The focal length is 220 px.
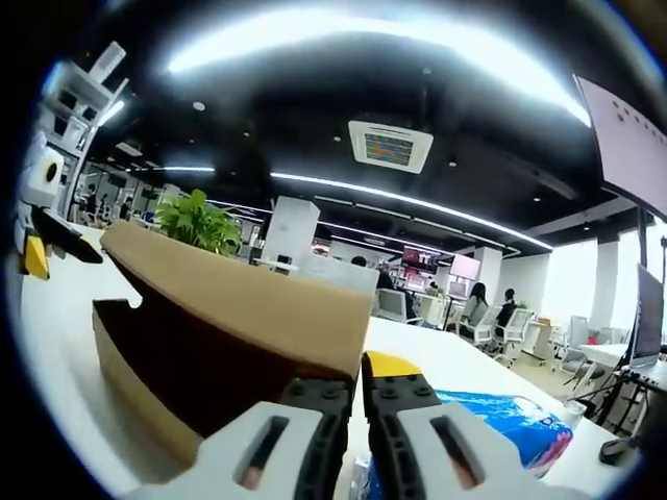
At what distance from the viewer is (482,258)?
4.72 metres

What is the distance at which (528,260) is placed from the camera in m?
4.10

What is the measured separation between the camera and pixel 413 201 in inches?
157.16

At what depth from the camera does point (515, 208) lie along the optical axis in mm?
3106

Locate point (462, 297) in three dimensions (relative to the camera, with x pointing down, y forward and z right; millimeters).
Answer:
(717, 3287, 1841)

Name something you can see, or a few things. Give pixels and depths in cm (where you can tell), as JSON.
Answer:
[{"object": "blue plastic packet", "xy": [490, 417], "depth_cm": 24.6}, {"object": "lid", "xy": [240, 302]}]

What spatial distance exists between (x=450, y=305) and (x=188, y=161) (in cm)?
620.0

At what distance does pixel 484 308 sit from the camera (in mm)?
2361

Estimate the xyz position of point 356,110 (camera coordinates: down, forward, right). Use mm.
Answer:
(-1604, 2067, 56)

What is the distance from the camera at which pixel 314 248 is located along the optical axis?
4861 millimetres

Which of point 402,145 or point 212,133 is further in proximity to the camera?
point 212,133

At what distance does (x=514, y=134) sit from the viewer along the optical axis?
1.64 meters

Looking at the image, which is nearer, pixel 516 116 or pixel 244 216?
pixel 516 116

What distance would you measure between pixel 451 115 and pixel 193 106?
340.2 centimetres

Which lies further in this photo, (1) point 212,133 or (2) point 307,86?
(1) point 212,133

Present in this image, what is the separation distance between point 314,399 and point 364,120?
268.9 cm

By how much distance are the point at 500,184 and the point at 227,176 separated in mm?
5521

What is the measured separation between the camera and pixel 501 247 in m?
4.76
